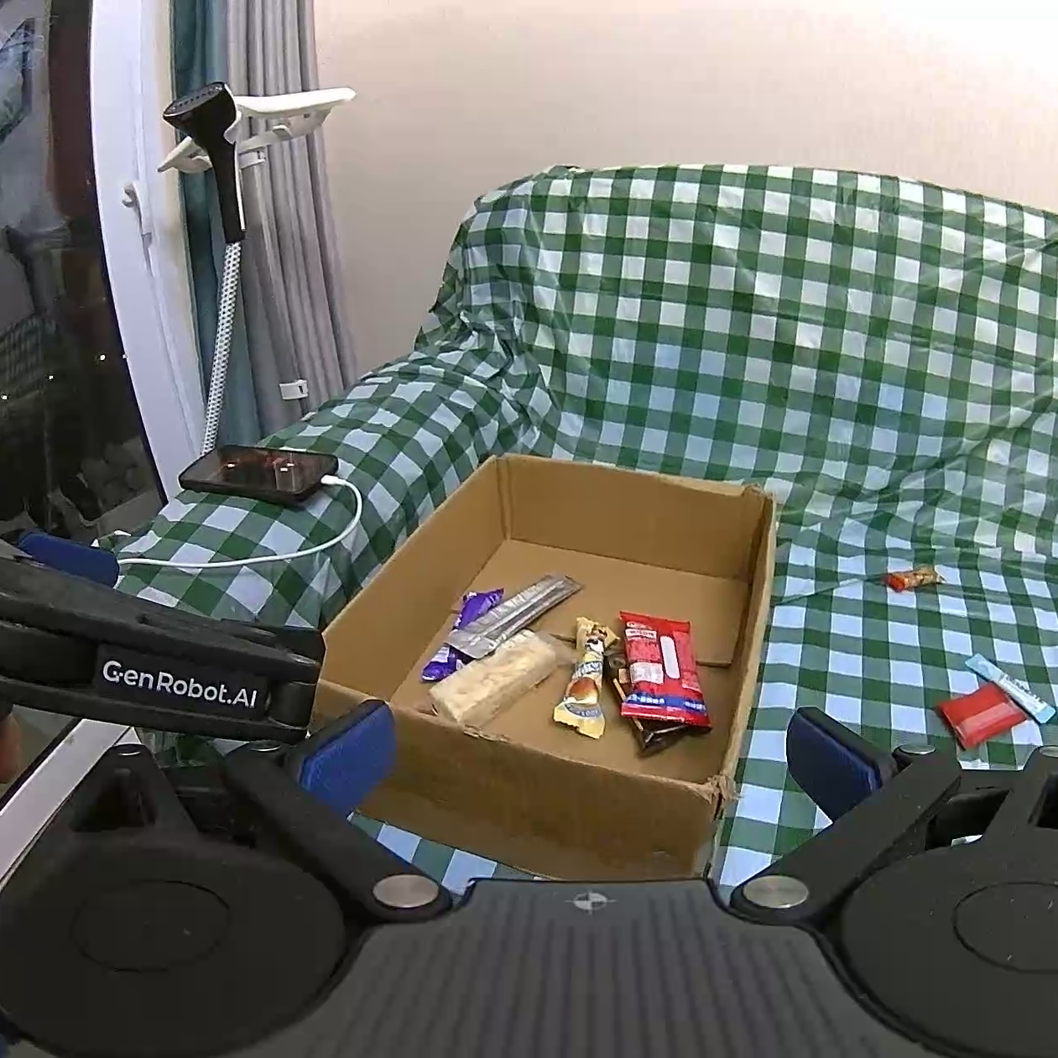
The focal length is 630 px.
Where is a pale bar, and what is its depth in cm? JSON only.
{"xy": [493, 685], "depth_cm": 46.2}
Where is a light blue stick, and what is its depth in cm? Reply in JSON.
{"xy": [1009, 687], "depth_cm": 48.5}
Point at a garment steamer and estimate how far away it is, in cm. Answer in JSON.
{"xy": [216, 135], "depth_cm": 60.3}
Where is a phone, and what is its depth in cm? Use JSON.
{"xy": [259, 473], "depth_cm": 51.9}
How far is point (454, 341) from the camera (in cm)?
84.3
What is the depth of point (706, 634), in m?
0.55
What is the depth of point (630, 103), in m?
0.77
